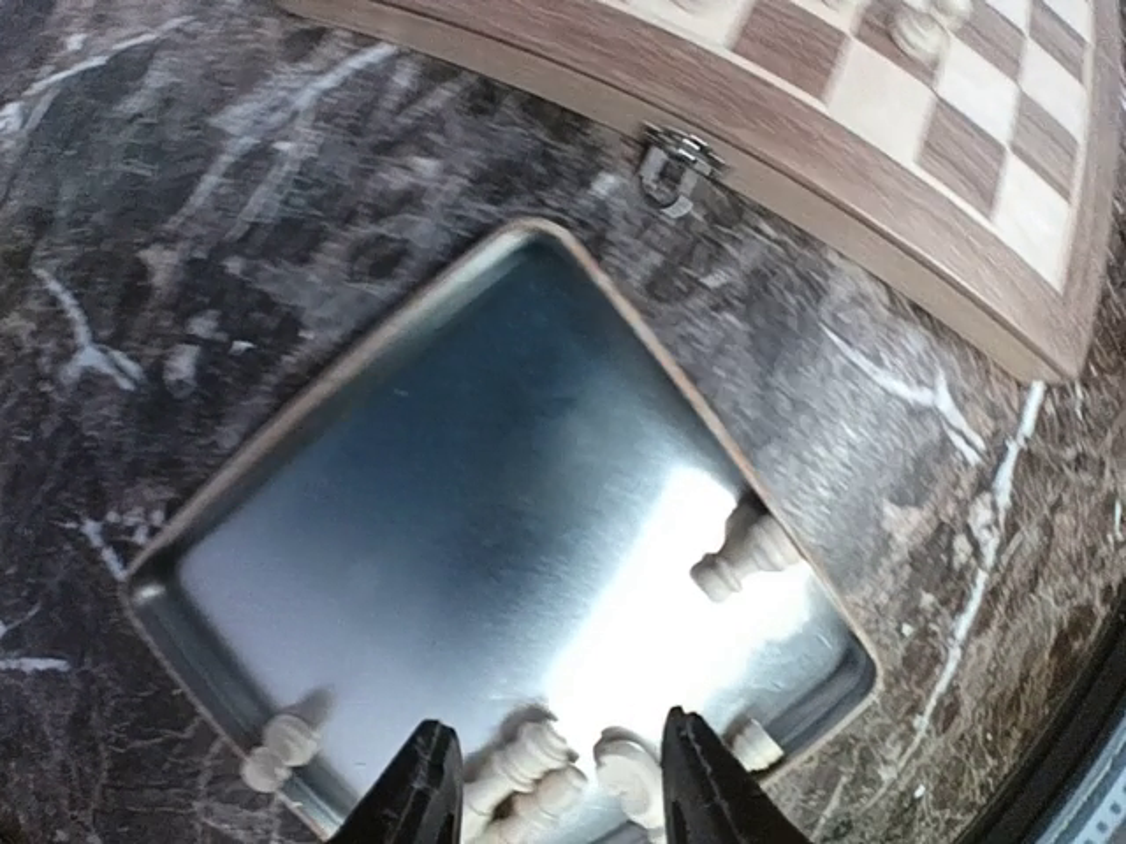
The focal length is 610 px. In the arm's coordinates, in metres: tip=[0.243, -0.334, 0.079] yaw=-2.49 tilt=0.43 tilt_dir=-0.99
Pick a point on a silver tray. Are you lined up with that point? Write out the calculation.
Silver tray: pixel (440, 456)
Going straight down, the gripper lands at: (552, 624)
Error right in the image ≈ -0.028 m
Error up in the image ≈ 0.047 m
Image right, in the arm's axes = (cos(yaw), sin(yaw)) = (cos(-2.49), sin(-2.49)) = (-0.795, -0.606)
Image up, in the arm's axes = (-sin(yaw), cos(yaw)) = (0.606, -0.795)
Move = error right * image right + error up * image up = -0.028 * (-0.795, -0.606) + 0.047 * (0.606, -0.795) = (0.051, -0.020) m
Goal = tip + move = (0.243, -0.334) + (0.051, -0.020) = (0.294, -0.354) m
Length of the move = sqrt(0.051^2 + (-0.020)^2) = 0.055 m
Lined up (within 0.02 m)? 0.055 >= 0.02, so no
